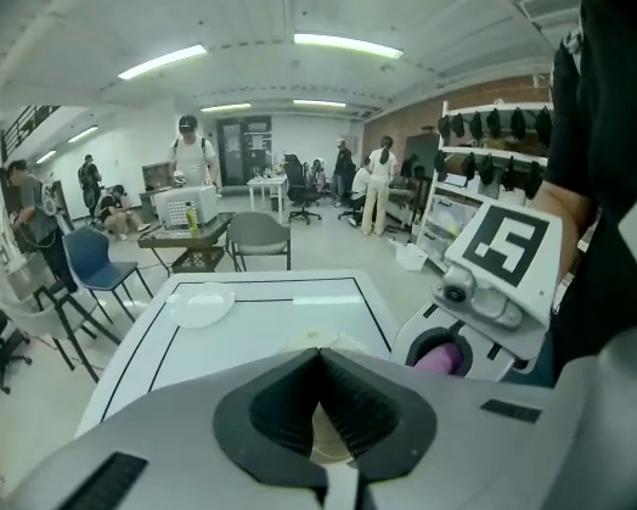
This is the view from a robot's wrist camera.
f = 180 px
Say the depth of the point at (165, 172).
Answer: 11.2 ft
How far off is the point at (207, 104) from whoever took this picture?
Answer: 12.1 ft
Let me know the depth of the point at (354, 255).
Answer: 8.5 ft
Depth comparison between the point at (277, 136) and the point at (176, 371): which is farther?
Answer: the point at (277, 136)
